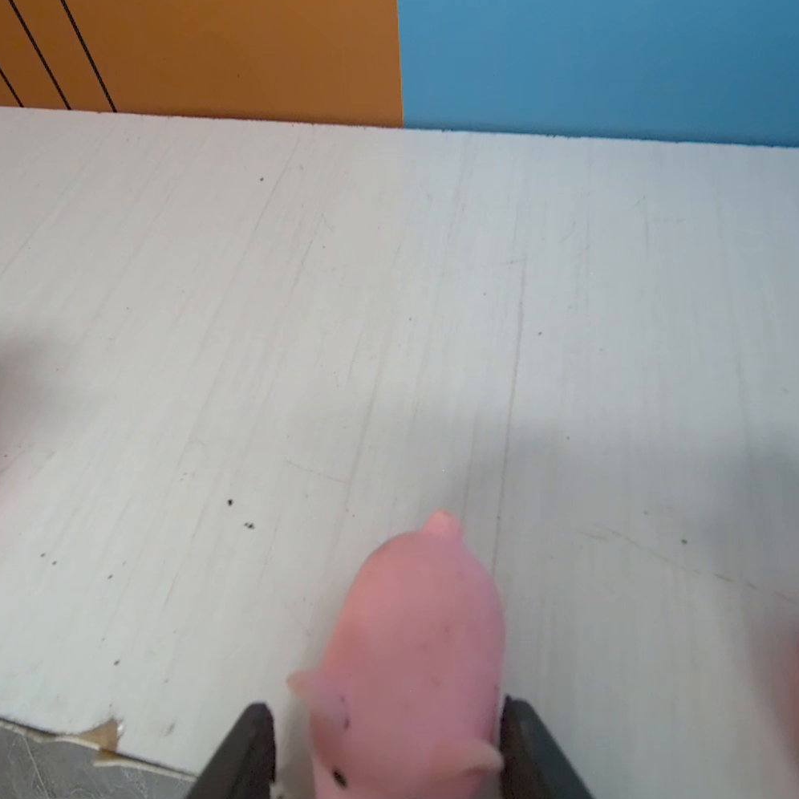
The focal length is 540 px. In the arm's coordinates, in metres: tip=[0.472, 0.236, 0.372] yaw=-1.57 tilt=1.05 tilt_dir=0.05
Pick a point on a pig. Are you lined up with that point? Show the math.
Pig: at (404, 687)
Spot straight below the gripper: (379, 728)
Gap right in the image: about 0.006 m
Gap up in the image: about 0.004 m
Image right, in the arm's axes = (cos(yaw), sin(yaw)) = (cos(-1.57), sin(-1.57)) = (0.001, -1.000)
Image up, in the arm's axes = (-sin(yaw), cos(yaw)) = (1.000, 0.001)
Move = gap right * image right + gap up * image up = 0.006 * (0.001, -1.000) + 0.004 * (1.000, 0.001) = (0.004, -0.006) m
New position = tip + move = (0.472, 0.236) + (0.004, -0.006) = (0.476, 0.230) m
Length of the move = sqrt(0.004^2 + (-0.006)^2) = 0.007 m
Lined up (within 0.02 m)? 0.007 < 0.02, so yes
